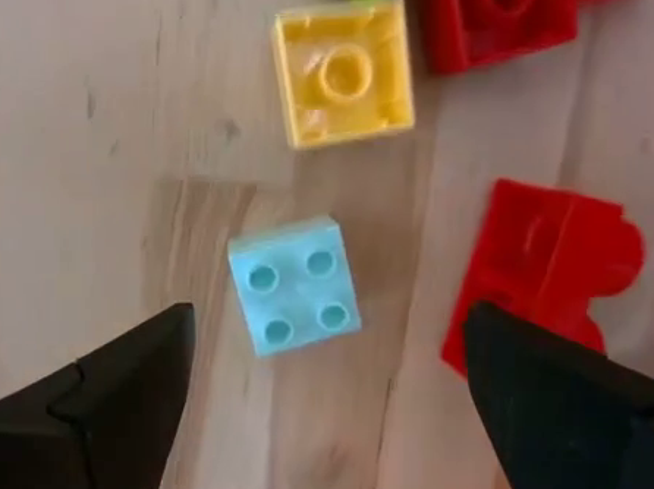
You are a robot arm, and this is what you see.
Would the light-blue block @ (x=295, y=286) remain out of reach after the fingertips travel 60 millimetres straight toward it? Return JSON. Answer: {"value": false}
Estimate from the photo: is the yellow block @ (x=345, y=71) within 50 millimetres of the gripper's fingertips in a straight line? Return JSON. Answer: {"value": false}
